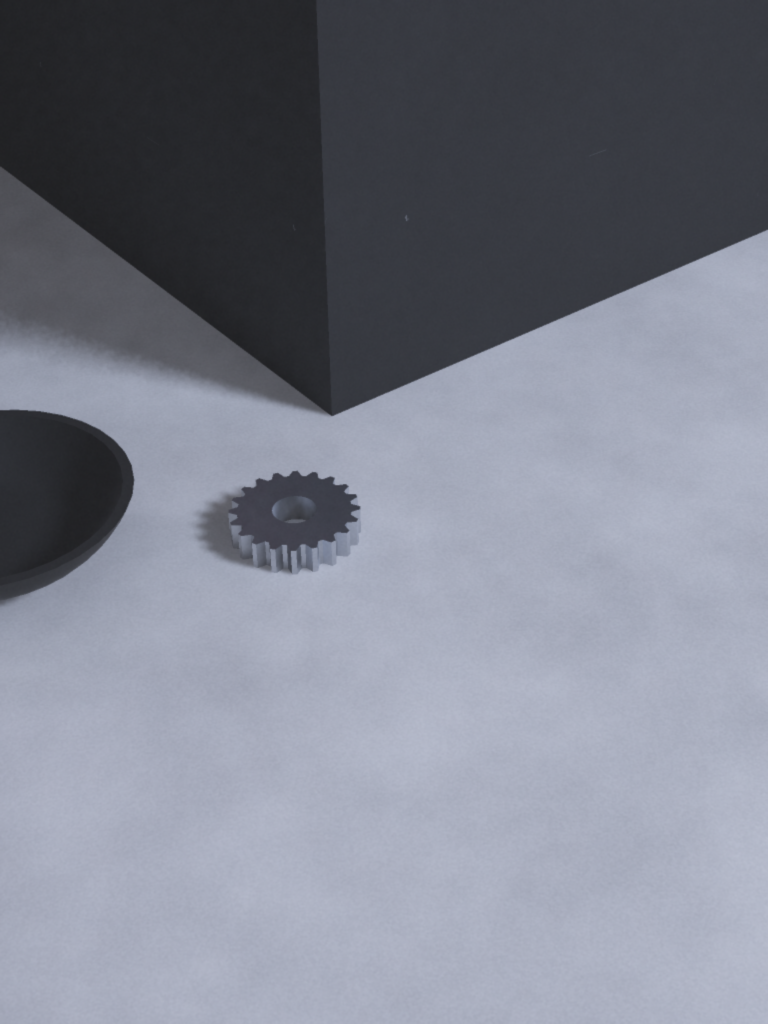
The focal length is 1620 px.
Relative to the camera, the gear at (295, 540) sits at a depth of 42.5 cm.
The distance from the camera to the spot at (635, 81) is 49.5 cm.
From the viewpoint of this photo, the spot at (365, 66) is 42.8 cm away.
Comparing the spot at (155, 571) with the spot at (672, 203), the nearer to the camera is the spot at (155, 571).
